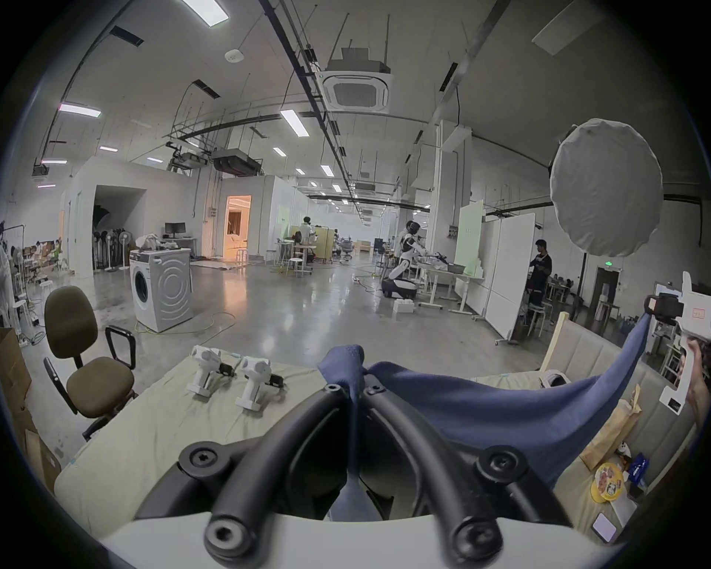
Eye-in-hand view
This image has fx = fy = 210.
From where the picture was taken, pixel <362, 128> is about 237 inches away.
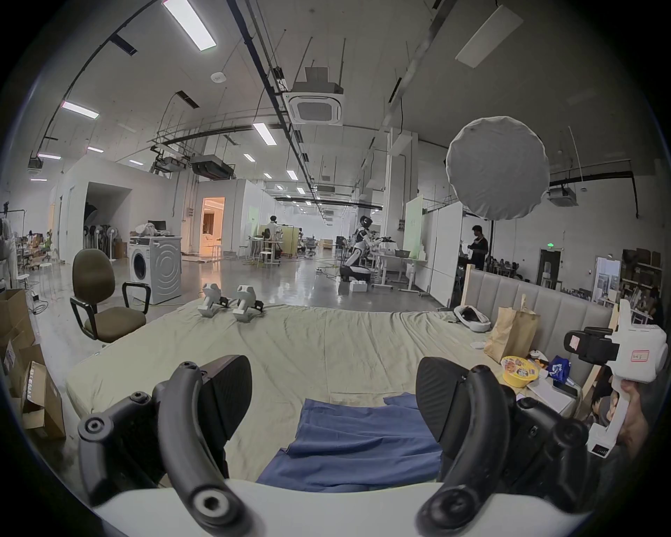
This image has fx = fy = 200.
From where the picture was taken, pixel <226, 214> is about 264 inches away.
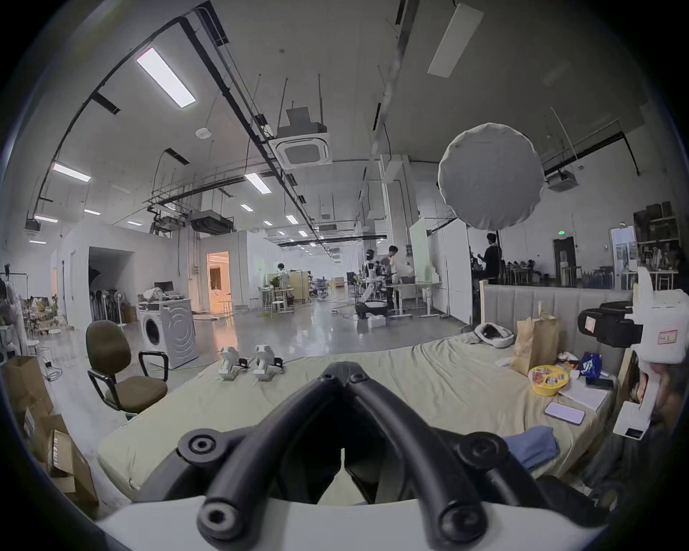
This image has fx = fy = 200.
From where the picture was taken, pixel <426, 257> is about 169 inches away.
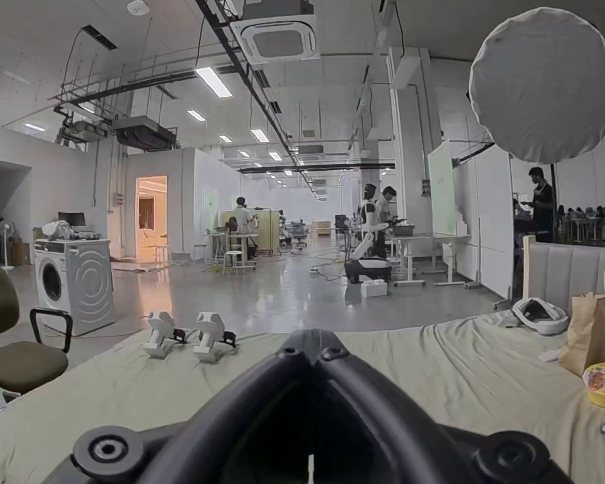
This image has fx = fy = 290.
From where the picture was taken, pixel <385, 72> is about 261 inches away.
